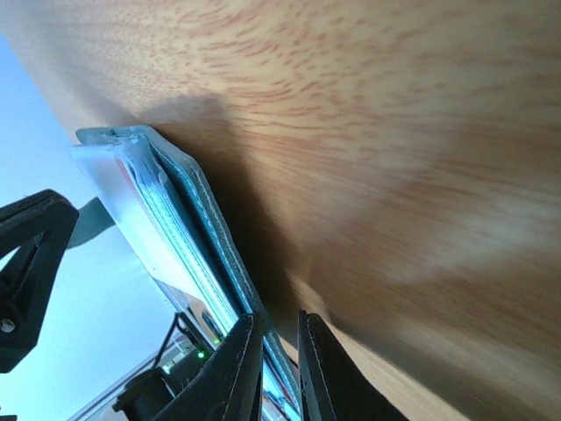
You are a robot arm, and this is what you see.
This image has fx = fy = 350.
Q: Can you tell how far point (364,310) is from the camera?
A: 7.5 centimeters
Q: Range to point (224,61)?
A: 6.4 centimeters
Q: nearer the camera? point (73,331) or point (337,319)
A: Point (337,319)
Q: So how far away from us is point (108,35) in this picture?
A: 10.9 centimeters
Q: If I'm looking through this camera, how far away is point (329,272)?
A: 7.8 centimeters
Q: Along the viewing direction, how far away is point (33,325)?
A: 17.4 centimeters
